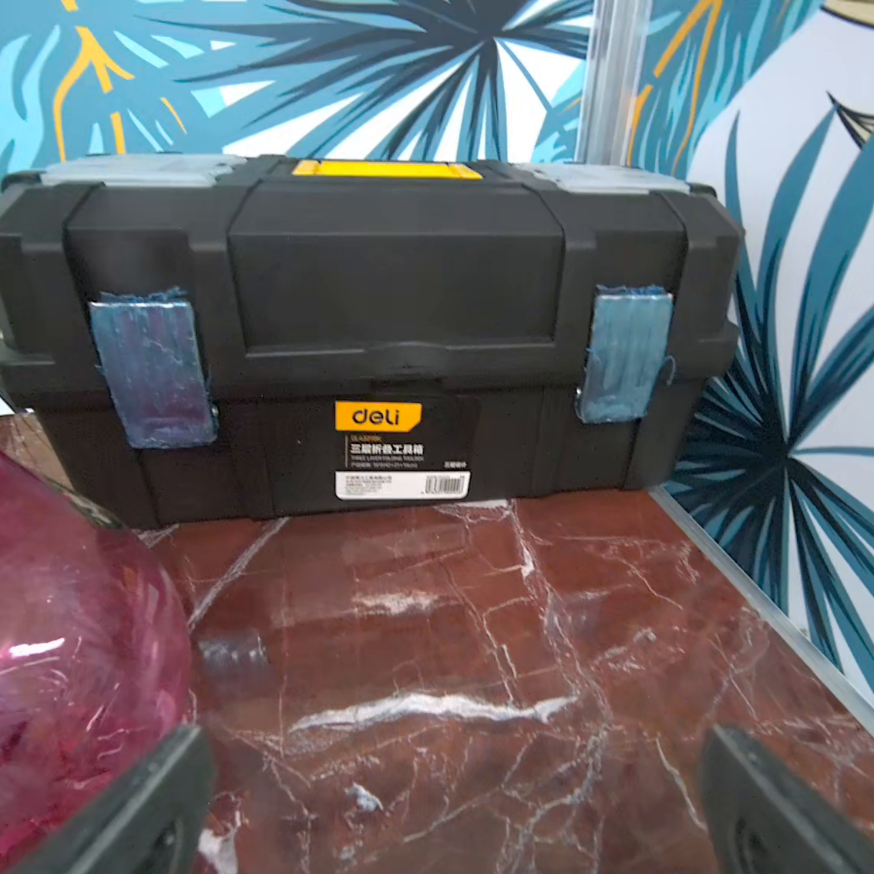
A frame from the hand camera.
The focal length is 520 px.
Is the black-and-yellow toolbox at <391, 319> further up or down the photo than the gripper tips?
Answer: In the photo, the black-and-yellow toolbox at <391, 319> appears further up.
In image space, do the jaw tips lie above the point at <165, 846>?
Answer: Yes.
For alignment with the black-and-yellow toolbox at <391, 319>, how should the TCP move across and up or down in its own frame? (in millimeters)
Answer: To center the black-and-yellow toolbox at <391, 319> on the tool axis, the gripper moves 35 mm to the left and 25 mm up.
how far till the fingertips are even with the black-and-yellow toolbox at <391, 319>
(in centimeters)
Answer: Along the tool axis, the black-and-yellow toolbox at <391, 319> sits beyond the tool tip by 21.4 cm.
